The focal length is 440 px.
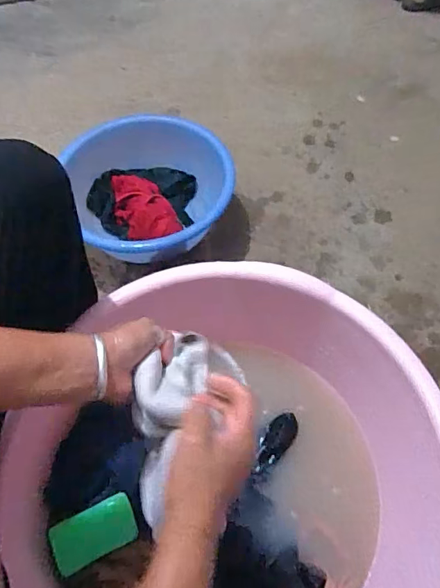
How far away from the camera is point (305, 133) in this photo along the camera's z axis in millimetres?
1126

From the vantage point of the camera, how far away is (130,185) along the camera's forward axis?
940 millimetres

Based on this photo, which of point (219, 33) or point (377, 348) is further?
point (219, 33)

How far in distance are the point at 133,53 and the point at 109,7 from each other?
278mm

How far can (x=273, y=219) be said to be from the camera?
0.984m

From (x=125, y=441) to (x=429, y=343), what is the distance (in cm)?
57.6

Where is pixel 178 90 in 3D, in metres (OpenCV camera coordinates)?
(-0.114, -0.551, 1.201)

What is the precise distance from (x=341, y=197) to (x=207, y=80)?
523mm

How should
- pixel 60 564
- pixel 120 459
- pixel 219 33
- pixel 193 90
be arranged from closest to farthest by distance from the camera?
pixel 60 564 < pixel 120 459 < pixel 193 90 < pixel 219 33

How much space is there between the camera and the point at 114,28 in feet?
4.491

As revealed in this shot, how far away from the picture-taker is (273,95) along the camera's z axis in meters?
1.205

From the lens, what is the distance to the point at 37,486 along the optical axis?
56.1 centimetres

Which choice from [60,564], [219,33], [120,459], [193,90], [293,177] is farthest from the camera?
[219,33]

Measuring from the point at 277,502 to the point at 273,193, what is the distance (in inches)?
25.39

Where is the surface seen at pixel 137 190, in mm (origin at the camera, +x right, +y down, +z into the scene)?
(-172, -216, 931)

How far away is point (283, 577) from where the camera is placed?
0.596m

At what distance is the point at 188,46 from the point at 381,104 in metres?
0.578

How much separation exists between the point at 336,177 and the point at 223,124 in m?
0.318

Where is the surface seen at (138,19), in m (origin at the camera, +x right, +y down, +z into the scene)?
(-0.254, -0.851, 1.380)

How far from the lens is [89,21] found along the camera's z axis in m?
1.387

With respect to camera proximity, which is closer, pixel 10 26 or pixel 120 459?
pixel 120 459

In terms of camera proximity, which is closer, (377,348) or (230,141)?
(377,348)

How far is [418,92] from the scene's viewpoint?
117.8cm
